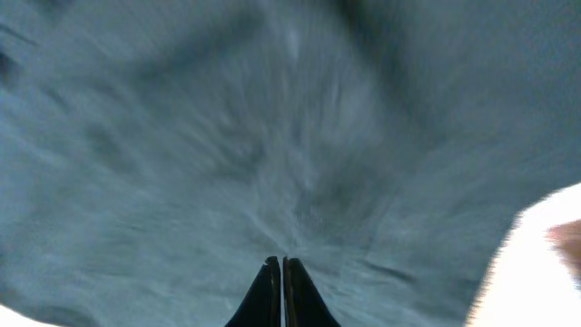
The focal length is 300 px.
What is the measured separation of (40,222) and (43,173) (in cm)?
4.6

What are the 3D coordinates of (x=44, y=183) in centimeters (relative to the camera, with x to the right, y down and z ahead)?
(-16.6, 1.5, 19.9)

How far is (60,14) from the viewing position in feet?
0.46

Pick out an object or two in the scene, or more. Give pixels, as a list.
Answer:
- fabric (273, 136)

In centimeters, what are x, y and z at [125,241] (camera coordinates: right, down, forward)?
(-10.8, 5.3, 19.5)

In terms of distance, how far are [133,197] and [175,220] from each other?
1.22 inches

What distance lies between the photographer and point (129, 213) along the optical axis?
7.28 inches

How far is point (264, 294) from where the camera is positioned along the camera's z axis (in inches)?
2.63

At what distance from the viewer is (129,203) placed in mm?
182

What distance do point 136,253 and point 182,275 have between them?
0.121 ft

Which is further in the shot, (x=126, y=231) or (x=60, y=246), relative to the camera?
(x=60, y=246)

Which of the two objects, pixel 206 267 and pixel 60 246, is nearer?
pixel 206 267

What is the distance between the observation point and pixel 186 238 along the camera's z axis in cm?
17.5

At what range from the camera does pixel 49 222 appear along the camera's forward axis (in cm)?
21.4

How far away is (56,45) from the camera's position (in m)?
0.15

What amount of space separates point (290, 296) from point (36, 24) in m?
0.18

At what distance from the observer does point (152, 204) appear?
175mm

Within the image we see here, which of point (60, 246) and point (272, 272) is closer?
point (272, 272)
